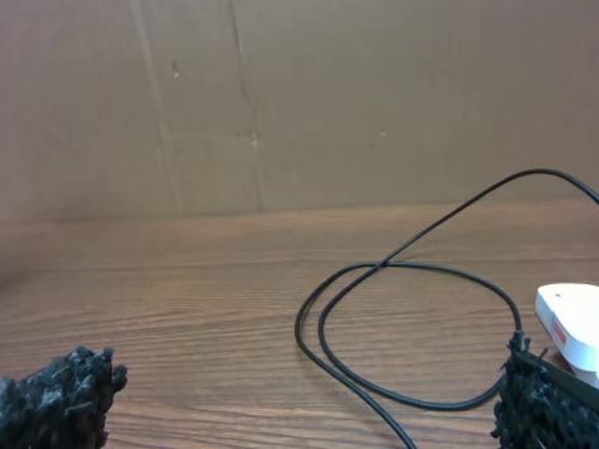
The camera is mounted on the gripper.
Query: Which of the spot at <454, 217> and the spot at <21, 195> is the camera farther from?
Result: the spot at <21, 195>
Query: Distance of the cardboard wall near <315, 100> from the lens? (Unit: centimeters) Round it.
Result: ~58 centimetres
Query: Please determine how far apart the cardboard wall near <315, 100> and the spot at <21, 195> are. (Unit: centimeters) Round it.
Result: ~54 centimetres
Query: i need the depth for the spot at <241, 327>
(Unit: centimeters) Round it.
Result: ~40 centimetres
Query: Depth of the spot at <479, 92> from the viewer? (Unit: centimeters) Round it.
Result: ~54 centimetres
Query: Range to the spot at <374, 29>? (Unit: centimeters) Round it.
Result: ~52 centimetres
